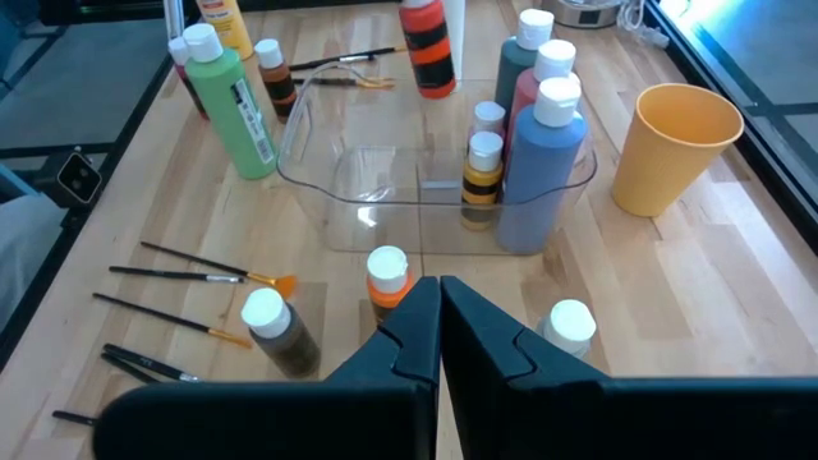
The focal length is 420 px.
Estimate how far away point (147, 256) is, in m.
0.41
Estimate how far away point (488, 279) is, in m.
0.38
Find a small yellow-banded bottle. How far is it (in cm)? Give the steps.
Pixel: (483, 165)
Edge pixels: (477, 230), (486, 131)
Span in pixels = √((486 - 477)² + (230 - 131)²) = 99 px
Actual span ≈ 8.3 cm
Depth = focal length · actual span / span in pixels = 420 · 8.3 / 99 = 35.2 cm
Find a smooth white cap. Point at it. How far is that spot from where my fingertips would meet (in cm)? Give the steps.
Where the fingertips would meet: at (447, 297), depth ≈ 10.9 cm
Smooth white cap: at (534, 24), depth ≈ 32.8 cm
Forward = object depth - fingertip depth = 32.8 - 10.9 = 21.9 cm
Right of the fingertips ≈ 9.1 cm
Down from the fingertips ≈ -17.9 cm
Straight-line distance = √(forward² + right² + down²) = √(21.9² + 9.1² + (-17.9)²) = 29.7 cm
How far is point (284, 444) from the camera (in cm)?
3.4
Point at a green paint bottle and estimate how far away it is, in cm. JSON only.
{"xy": [214, 68], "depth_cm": 36.6}
